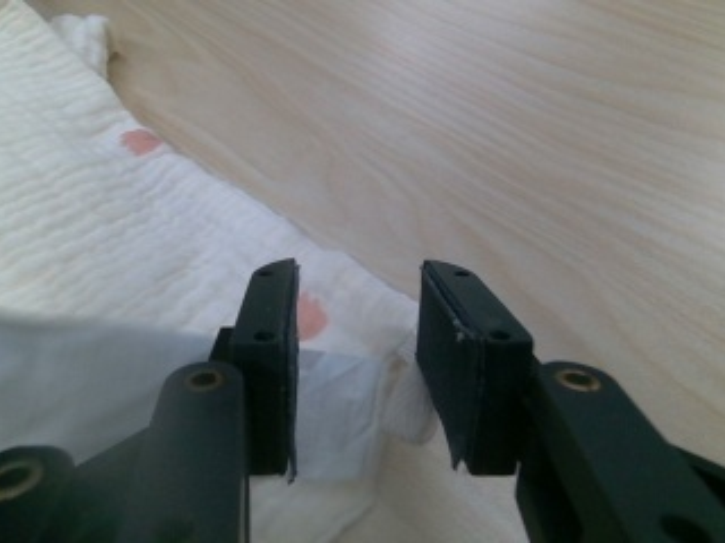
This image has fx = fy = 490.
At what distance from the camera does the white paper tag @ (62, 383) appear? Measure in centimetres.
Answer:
12.8 centimetres
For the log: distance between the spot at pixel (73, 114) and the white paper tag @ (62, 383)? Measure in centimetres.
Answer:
11.0 centimetres
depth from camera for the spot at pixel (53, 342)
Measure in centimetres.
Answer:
12.9 centimetres
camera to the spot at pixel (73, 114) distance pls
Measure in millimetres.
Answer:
180 millimetres
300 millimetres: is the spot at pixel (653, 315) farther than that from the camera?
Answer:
no
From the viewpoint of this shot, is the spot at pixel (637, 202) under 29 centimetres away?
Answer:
yes
